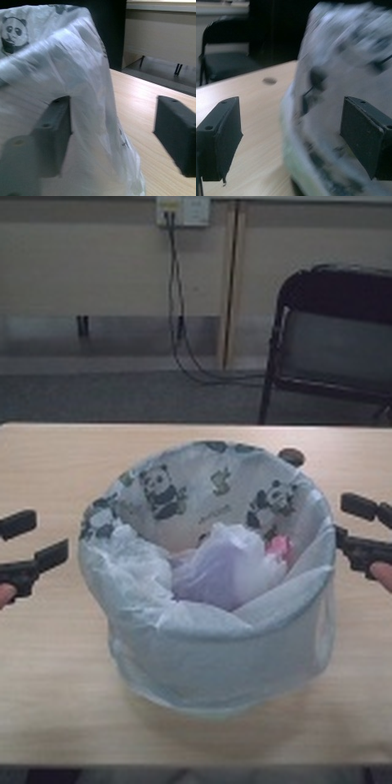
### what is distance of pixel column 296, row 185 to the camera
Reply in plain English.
Its depth is about 0.32 m.

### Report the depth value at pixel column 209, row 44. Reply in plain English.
Roughly 0.99 m from the viewpoint.

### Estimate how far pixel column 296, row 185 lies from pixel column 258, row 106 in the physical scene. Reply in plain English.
About 0.24 m.

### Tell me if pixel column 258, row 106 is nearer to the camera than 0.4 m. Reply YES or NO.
NO

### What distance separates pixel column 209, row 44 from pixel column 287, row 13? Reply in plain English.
approx 0.85 m

